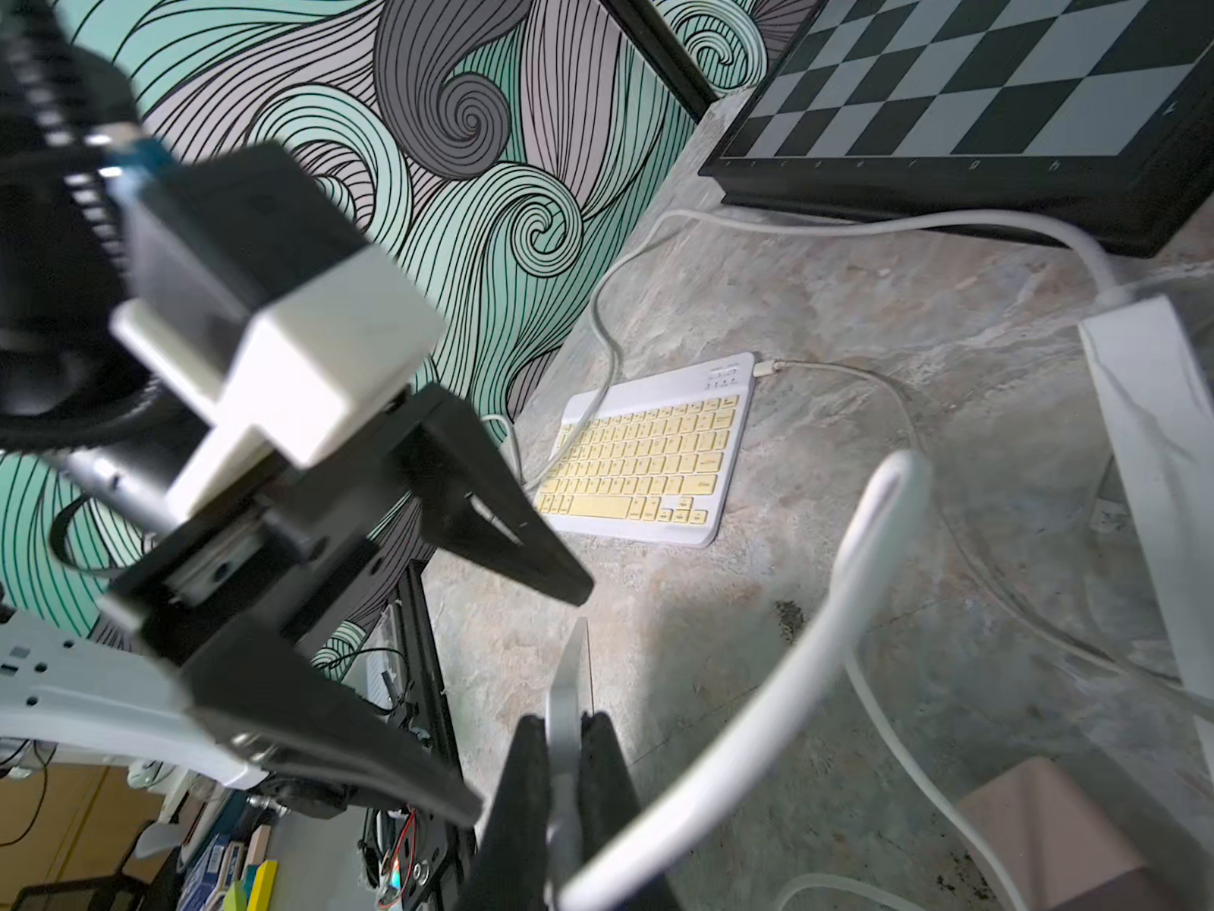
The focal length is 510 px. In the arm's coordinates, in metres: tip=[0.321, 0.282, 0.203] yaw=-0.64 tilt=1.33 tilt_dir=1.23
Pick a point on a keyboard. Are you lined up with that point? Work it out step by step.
Keyboard: pixel (642, 479)
Where the gripper would land if it went straight down: (962, 847)
Error right in the image ≈ -0.130 m
Error up in the image ≈ 0.245 m
Image right, in the arm's axes = (cos(yaw), sin(yaw)) = (cos(-0.64), sin(-0.64)) = (0.802, -0.597)
Image up, in the arm's axes = (-sin(yaw), cos(yaw)) = (0.597, 0.802)
Move = error right × image right + error up × image up = -0.130 × (0.802, -0.597) + 0.245 × (0.597, 0.802) = (0.042, 0.274) m
New position = tip + move = (0.321, 0.282) + (0.042, 0.274) = (0.363, 0.556) m
Distance to move = √(0.042² + 0.274²) = 0.277 m
Lined up (within 0.02 m)? 0.277 ≥ 0.02, so no
